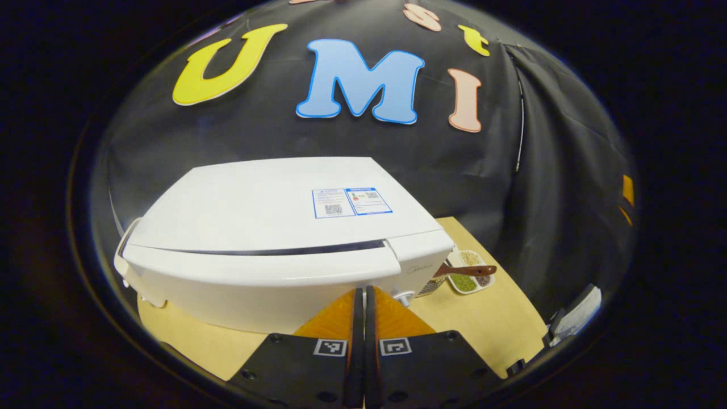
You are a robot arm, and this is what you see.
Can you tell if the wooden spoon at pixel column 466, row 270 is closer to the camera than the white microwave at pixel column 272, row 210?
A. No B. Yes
A
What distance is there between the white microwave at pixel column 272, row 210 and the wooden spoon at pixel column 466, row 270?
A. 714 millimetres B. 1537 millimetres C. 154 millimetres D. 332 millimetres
D
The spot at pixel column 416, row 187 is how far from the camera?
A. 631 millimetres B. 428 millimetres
A
